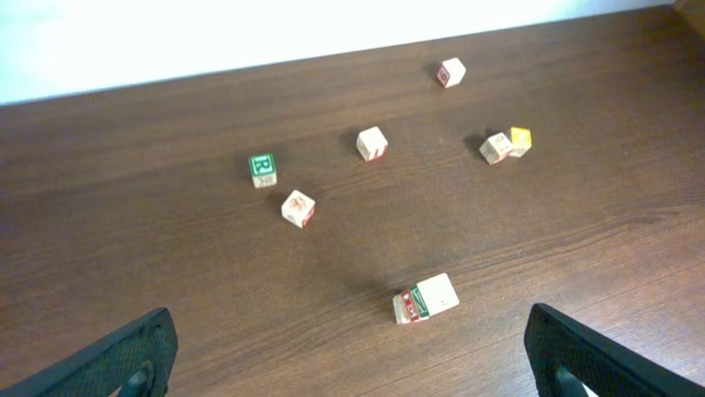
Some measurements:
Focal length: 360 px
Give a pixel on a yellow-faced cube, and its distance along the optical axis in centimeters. (519, 139), 53 cm
